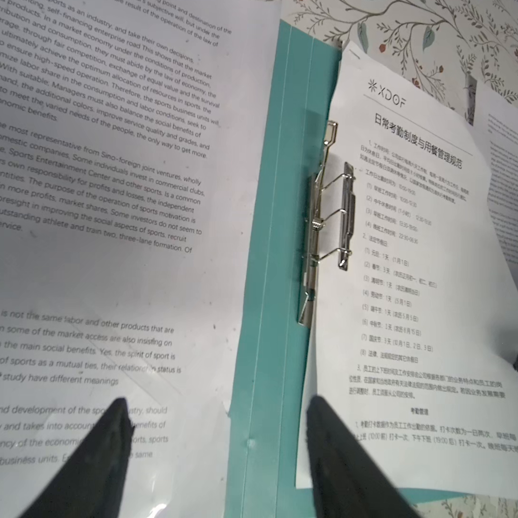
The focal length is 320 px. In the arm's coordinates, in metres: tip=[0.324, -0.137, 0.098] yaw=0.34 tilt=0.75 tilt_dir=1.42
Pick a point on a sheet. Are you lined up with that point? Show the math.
Sheet: pixel (421, 326)
Where the gripper would land if lowered straight down: (150, 365)
Offset right in the picture ~ 0.216 m
Offset up in the picture ~ 0.011 m
Picture right, in the arm's axes = (cos(yaw), sin(yaw)) = (cos(0.34), sin(0.34)) = (0.943, 0.333)
Picture up, in the arm's axes = (-sin(yaw), cos(yaw)) = (-0.333, 0.943)
Move = offset right * picture right + offset up * picture up = 0.216 * (0.943, 0.333) + 0.011 * (-0.333, 0.943) = (0.200, 0.082) m
New position = tip + move = (0.324, -0.137) + (0.200, 0.082) = (0.524, -0.055) m
Distance to move = sqrt(0.200**2 + 0.082**2) = 0.216 m
Lined up (within 0.02 m)? 0.216 >= 0.02, so no
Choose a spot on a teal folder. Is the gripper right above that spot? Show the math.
Teal folder: pixel (262, 493)
Where the gripper would land if lowered straight down: (150, 365)
Offset right in the picture ~ 0.068 m
Offset up in the picture ~ -0.072 m
Picture right, in the arm's axes = (cos(yaw), sin(yaw)) = (cos(0.34), sin(0.34)) = (0.943, 0.333)
Picture up, in the arm's axes = (-sin(yaw), cos(yaw)) = (-0.333, 0.943)
Move = offset right * picture right + offset up * picture up = 0.068 * (0.943, 0.333) + (-0.072) * (-0.333, 0.943) = (0.088, -0.045) m
New position = tip + move = (0.324, -0.137) + (0.088, -0.045) = (0.412, -0.182) m
Distance to move = sqrt(0.088**2 + (-0.045)**2) = 0.099 m
Lined up (within 0.02 m)? 0.099 >= 0.02, so no
